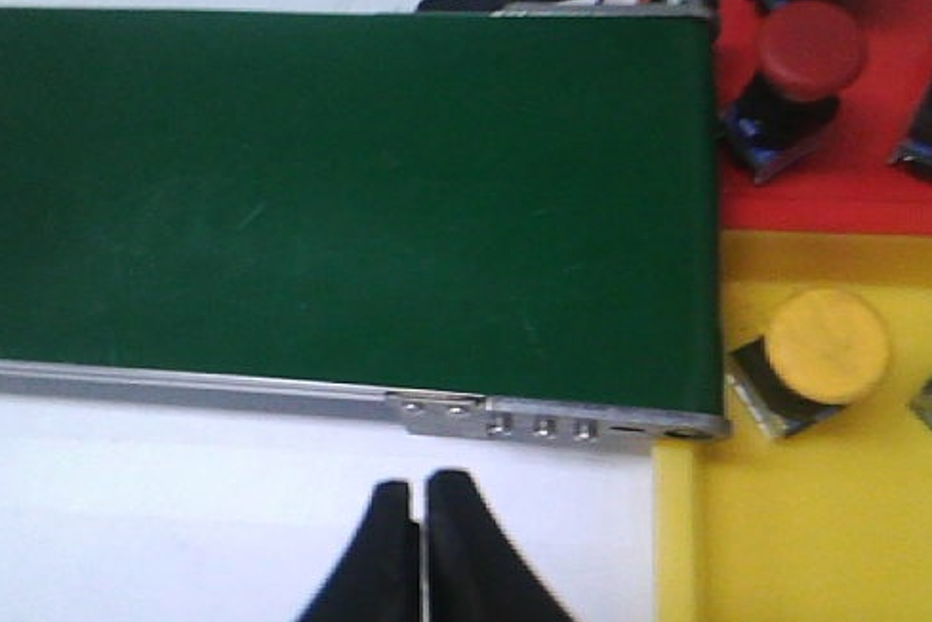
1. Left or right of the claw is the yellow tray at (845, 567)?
Right.
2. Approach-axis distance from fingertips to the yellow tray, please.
19.2 cm.
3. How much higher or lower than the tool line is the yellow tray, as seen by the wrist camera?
Down by 14.4 cm.
